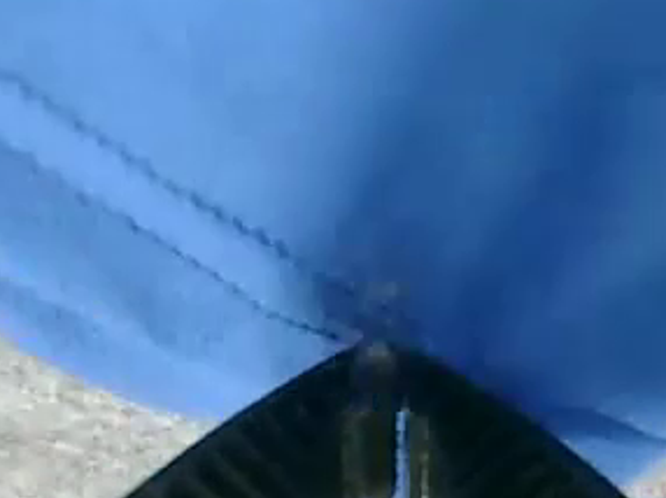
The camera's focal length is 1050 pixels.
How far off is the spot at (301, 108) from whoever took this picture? Roughly 12.2 cm.
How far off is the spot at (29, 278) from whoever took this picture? Roughly 14.3 cm.
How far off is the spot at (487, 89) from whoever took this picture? Roughly 11.6 cm.
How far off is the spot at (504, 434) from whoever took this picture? Roughly 11.5 cm.
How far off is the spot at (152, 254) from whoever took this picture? Roughly 14.1 cm.
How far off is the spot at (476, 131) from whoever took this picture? Roughly 12.0 cm.
